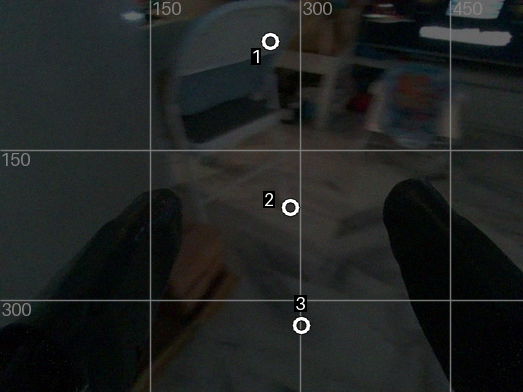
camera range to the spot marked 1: 95 cm
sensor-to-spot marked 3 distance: 91 cm
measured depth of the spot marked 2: 130 cm
